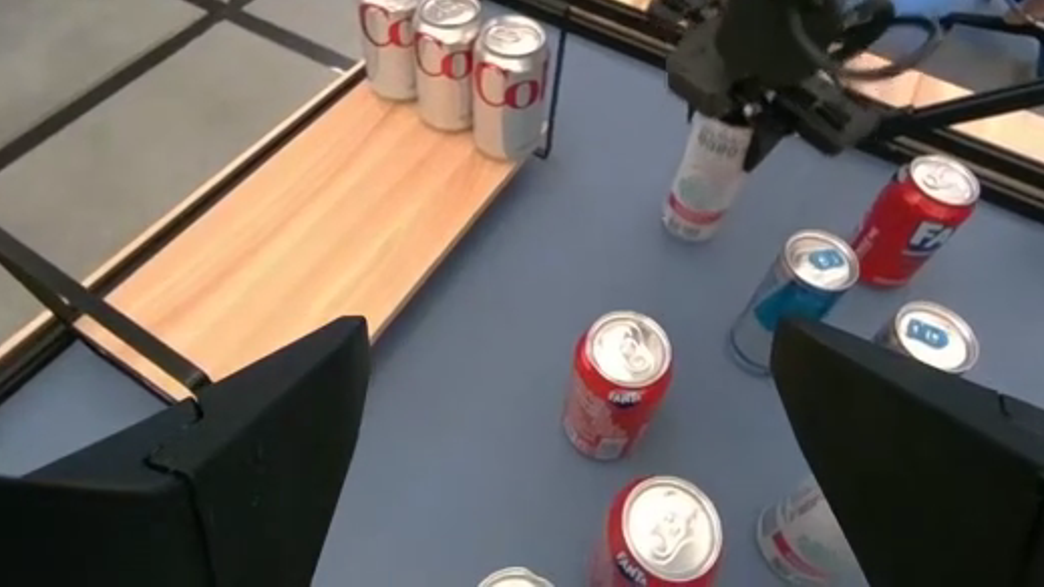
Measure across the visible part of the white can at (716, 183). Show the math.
True span ≈ 5.3 cm
Endpoints: (679, 171), (738, 190)
Span in pixels = sqrt((738 - 679)^2 + (190 - 171)^2) = 62 px
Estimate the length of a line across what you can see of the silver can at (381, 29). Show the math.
True span ≈ 4.9 cm
Endpoints: (361, 28), (414, 31)
Span in pixels = sqrt((414 - 361)^2 + (31 - 28)^2) = 53 px
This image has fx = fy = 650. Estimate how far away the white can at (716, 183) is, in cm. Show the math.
Distance = focal length * true span / span in pixels = 650 * 5.3 / 62 = 55.6 cm
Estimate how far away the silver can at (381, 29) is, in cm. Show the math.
Distance = focal length * true span / span in pixels = 650 * 4.9 / 53 = 60.1 cm
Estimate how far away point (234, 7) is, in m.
2.21
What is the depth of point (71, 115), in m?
1.84
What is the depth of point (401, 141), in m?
0.64
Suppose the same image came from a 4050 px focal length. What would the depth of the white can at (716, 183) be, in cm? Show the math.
Distance = focal length * true span / span in pixels = 4050 * 5.3 / 62 = 346.2 cm
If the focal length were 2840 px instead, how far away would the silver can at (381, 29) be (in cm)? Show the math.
Distance = focal length * true span / span in pixels = 2840 * 4.9 / 53 = 262.6 cm
